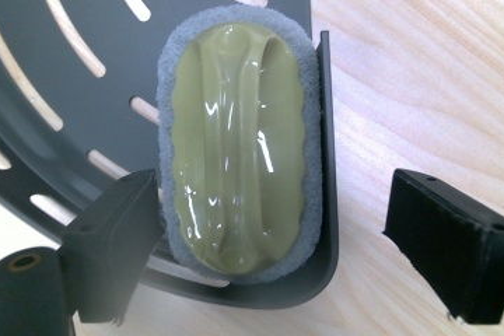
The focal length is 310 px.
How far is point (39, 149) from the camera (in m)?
0.177
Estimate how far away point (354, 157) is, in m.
0.173
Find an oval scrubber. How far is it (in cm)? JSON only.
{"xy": [241, 203], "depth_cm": 12.5}
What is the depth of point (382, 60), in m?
0.167
